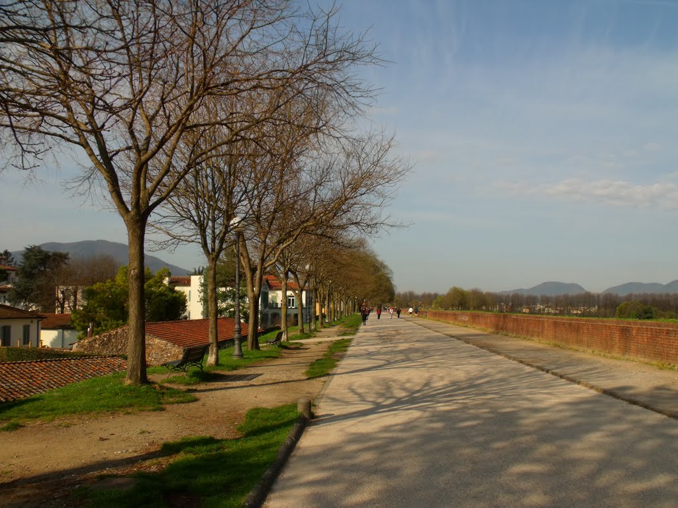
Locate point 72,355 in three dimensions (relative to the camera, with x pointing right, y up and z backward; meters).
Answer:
(-13.98, -5.33, -32.72)

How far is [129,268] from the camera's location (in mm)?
11758

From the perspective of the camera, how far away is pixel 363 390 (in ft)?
42.0

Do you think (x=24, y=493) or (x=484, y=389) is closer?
(x=24, y=493)

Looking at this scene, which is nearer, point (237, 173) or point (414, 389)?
point (414, 389)

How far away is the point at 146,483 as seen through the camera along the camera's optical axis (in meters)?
5.66

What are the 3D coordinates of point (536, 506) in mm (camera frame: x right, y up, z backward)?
(1629, -2082, -5141)

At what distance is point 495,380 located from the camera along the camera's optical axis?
46.4 ft

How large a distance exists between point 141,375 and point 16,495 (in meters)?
6.32

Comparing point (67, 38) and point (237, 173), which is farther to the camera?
point (237, 173)

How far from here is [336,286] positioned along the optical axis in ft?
223

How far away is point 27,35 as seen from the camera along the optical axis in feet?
21.1

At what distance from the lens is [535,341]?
27625 millimetres

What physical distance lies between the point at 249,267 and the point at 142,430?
600 inches

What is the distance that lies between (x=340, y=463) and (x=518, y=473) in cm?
184

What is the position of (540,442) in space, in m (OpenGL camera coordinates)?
(2.45, -2.30, -7.58)

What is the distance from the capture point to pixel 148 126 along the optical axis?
11461mm

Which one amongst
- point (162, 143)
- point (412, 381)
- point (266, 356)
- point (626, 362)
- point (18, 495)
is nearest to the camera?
point (18, 495)

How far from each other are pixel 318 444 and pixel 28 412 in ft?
16.4

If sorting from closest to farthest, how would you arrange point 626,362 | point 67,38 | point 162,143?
1. point 67,38
2. point 162,143
3. point 626,362

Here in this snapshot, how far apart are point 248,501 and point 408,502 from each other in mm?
1359

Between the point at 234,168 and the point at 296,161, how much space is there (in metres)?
2.43

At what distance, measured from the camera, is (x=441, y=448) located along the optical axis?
7.40 m
